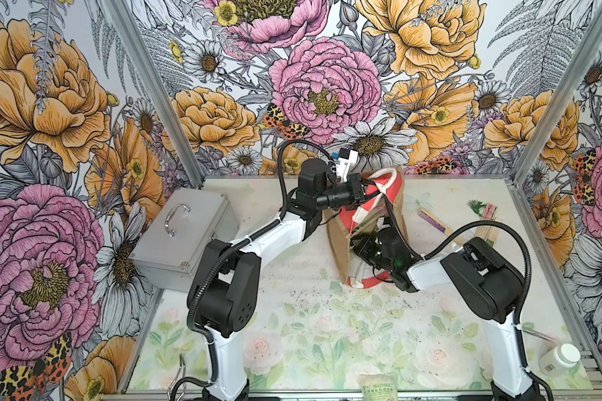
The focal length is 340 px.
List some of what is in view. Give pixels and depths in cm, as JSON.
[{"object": "grey metal box with handle", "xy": [196, 215], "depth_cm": 92.5}]
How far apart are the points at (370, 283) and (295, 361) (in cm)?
28.3
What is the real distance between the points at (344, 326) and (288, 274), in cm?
22.5
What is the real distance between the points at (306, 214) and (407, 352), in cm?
44.3
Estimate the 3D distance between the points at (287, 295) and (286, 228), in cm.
36.6
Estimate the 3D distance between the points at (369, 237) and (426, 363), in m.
0.345
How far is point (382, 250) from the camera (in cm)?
84.7
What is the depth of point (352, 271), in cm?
98.1
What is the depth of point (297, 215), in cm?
70.0
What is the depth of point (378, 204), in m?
0.843
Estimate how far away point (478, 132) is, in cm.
113.4
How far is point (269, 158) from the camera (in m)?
1.210
